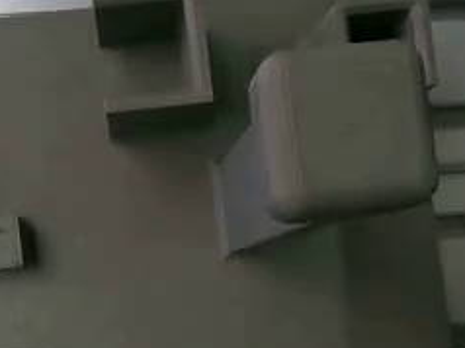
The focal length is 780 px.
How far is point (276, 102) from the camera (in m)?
0.133
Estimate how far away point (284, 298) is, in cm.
26.9
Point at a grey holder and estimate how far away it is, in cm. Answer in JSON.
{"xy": [335, 145], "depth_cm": 13.1}
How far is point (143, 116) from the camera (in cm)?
24.2
